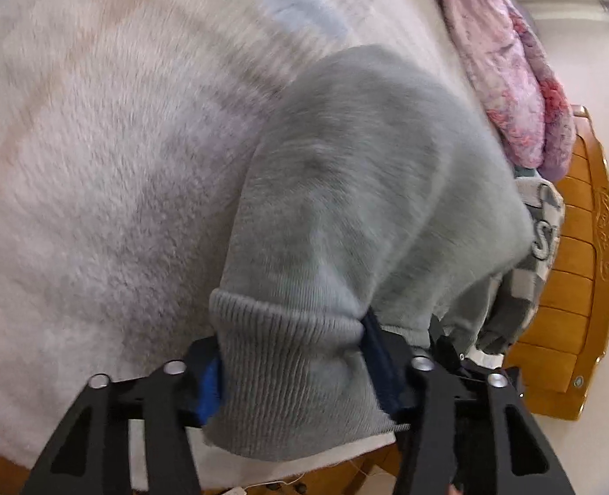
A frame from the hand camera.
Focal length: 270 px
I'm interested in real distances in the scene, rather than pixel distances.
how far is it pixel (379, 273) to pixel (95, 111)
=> 6.0 inches.
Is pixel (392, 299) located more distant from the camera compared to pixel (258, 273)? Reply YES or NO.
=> YES.
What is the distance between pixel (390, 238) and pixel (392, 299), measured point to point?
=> 1.4 inches.
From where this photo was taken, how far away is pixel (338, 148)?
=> 3.8 inches.
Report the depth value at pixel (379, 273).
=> 4.1 inches.
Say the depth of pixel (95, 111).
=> 3.5 inches.
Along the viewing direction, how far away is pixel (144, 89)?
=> 4.0 inches.
